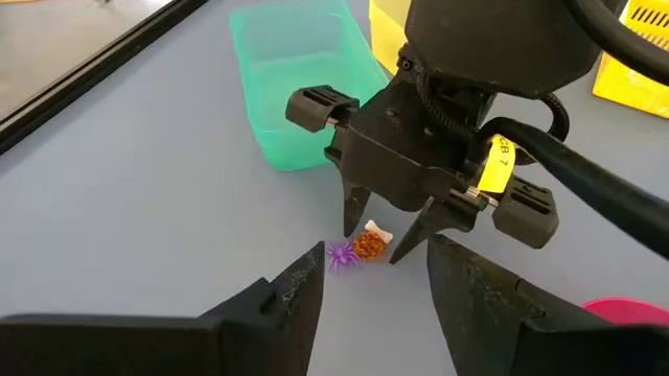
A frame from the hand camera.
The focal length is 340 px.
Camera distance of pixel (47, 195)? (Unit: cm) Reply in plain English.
Seen from the camera, pixel (47, 195) lies at a depth of 31 cm.
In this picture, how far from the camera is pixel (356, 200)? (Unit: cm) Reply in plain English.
The distance from the camera to pixel (356, 200) is 25 cm.
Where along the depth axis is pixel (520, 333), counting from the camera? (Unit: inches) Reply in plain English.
Relative to the camera, pixel (520, 333) sits at a depth of 2 in.
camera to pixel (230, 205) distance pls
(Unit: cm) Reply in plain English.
The distance from the camera to pixel (230, 205) is 31 cm.
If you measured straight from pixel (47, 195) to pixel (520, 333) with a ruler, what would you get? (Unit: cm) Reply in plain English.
The Euclidean distance from pixel (47, 195) to pixel (520, 333) measures 39 cm.
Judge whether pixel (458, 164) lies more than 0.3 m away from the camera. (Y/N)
N.
